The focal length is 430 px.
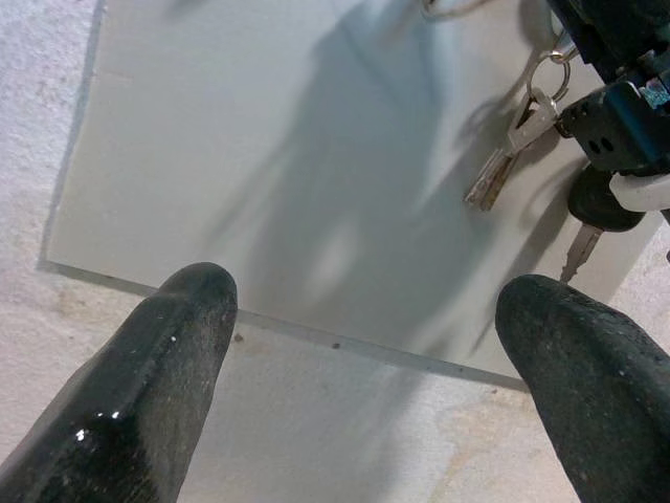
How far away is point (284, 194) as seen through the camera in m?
0.189

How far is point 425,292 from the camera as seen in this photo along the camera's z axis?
229mm

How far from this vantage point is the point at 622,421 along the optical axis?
0.206 ft

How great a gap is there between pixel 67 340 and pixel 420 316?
176mm

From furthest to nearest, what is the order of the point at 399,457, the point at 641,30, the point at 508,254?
1. the point at 399,457
2. the point at 508,254
3. the point at 641,30

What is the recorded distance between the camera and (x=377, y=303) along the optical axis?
0.741 feet

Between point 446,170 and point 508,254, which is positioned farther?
point 508,254

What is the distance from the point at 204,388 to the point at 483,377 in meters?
0.231

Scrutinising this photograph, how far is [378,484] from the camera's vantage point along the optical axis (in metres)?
0.295

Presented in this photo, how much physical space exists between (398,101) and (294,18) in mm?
53

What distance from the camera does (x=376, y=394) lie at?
0.258m

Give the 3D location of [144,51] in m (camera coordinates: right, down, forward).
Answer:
(-0.071, -0.073, 0.157)

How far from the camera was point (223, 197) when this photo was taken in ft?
0.601

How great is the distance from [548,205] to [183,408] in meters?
0.207

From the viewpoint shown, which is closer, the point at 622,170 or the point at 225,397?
the point at 622,170

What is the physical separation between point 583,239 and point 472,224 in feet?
0.224

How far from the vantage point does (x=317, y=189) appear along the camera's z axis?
7.53 inches

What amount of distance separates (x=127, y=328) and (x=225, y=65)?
12.6 cm

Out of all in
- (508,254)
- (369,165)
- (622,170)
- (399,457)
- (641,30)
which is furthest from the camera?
(399,457)

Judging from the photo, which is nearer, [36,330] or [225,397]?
[36,330]

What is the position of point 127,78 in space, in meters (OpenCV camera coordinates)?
(-0.079, -0.065, 0.159)

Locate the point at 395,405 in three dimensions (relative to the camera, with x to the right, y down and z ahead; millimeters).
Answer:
(35, 96, 266)

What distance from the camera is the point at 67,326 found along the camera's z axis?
19.6cm
